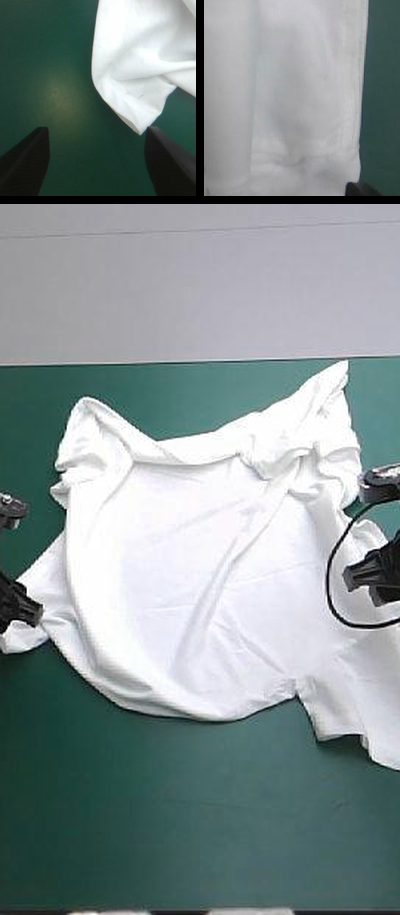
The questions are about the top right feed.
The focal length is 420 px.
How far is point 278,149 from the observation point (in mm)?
188

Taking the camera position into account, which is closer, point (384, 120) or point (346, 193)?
point (346, 193)

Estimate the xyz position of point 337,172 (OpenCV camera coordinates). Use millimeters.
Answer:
(16, 33, 190)

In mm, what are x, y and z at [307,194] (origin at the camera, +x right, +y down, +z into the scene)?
(3, 44, 194)

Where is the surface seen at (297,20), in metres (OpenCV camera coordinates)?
(-0.002, -0.032, 0.175)

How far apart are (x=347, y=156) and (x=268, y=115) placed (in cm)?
3.9

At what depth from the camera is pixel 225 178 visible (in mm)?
180

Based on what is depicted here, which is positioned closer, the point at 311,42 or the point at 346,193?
the point at 346,193

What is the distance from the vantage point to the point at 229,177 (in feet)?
0.591

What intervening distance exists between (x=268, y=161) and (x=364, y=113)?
4.8cm

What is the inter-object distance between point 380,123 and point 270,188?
57 mm

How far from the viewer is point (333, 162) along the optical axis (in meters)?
0.188

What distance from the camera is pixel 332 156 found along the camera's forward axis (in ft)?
0.614

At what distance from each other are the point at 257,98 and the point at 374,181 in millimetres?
66

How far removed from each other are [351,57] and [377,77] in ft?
0.053

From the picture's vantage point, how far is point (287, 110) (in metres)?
0.183

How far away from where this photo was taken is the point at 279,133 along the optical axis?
0.186 metres

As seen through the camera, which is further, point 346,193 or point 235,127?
point 235,127

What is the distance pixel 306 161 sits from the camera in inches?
7.42

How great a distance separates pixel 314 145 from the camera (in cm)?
18.6

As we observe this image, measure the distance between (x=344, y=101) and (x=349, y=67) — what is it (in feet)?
0.048
